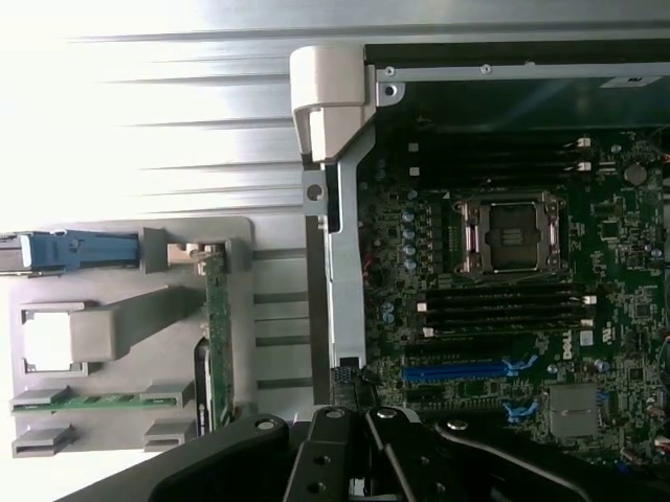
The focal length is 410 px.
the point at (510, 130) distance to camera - 0.36 metres
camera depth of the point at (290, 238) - 0.38 metres
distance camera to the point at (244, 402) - 0.37 metres
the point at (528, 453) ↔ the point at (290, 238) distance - 0.31 metres
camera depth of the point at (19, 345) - 0.36 metres
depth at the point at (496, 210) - 0.36 metres
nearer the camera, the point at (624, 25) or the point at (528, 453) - The point at (528, 453)
